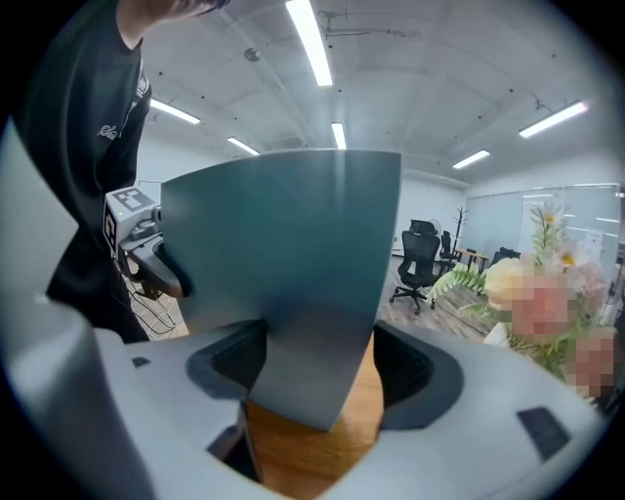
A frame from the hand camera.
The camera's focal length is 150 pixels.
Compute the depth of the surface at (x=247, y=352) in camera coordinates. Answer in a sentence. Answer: Along the camera's viewing axis, the surface at (x=247, y=352) is 0.2 ft out.
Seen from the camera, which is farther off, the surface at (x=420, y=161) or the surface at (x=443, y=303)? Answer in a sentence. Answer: Of the surface at (x=420, y=161) and the surface at (x=443, y=303), the one with the larger depth is the surface at (x=420, y=161).
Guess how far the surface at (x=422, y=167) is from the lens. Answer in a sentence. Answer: The camera is separated from the surface at (x=422, y=167) by 11.8 ft.
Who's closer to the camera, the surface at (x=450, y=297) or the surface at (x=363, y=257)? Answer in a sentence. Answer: Depth-wise, of the surface at (x=450, y=297) and the surface at (x=363, y=257), the nearer is the surface at (x=363, y=257).
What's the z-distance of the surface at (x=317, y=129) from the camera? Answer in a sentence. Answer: Judging by eye, the surface at (x=317, y=129) is 11.2 ft from the camera.
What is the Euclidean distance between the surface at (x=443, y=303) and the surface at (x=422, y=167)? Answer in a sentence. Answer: A straight line from the surface at (x=443, y=303) to the surface at (x=422, y=167) would be 12.8 ft long.
